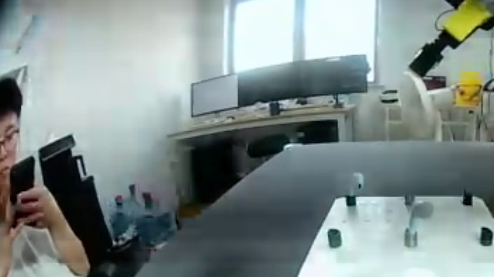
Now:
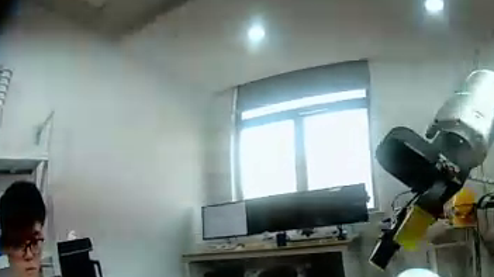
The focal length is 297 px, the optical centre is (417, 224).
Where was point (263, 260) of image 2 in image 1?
[254, 131]
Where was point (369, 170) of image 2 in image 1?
[372, 42]
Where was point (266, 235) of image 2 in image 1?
[259, 106]
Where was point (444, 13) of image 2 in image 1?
out of view
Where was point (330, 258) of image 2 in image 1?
[325, 124]
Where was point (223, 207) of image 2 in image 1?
[213, 82]
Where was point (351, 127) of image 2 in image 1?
out of view
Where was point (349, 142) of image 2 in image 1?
[354, 14]
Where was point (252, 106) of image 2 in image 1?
out of view
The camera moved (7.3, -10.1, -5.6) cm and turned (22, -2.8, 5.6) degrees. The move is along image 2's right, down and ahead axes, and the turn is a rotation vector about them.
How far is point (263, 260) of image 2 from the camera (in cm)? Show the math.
In image 1: (254, 131)
Lens distortion: too large to triangulate
Depth by eye ≈ 260.9 cm
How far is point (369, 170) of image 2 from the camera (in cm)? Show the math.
In image 1: (372, 42)
Lens distortion: too large to triangulate
Depth by eye ≈ 285.2 cm
